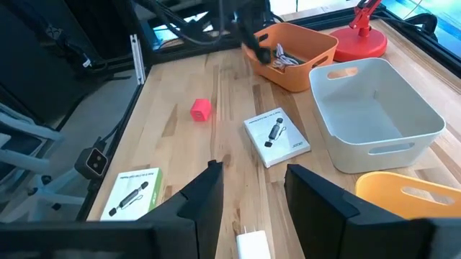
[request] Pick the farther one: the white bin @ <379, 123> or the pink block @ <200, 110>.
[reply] pink block
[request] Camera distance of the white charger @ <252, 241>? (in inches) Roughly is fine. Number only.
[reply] 11
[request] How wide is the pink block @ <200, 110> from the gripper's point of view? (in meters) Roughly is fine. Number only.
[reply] 0.04
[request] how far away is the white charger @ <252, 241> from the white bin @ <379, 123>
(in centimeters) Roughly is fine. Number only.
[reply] 30
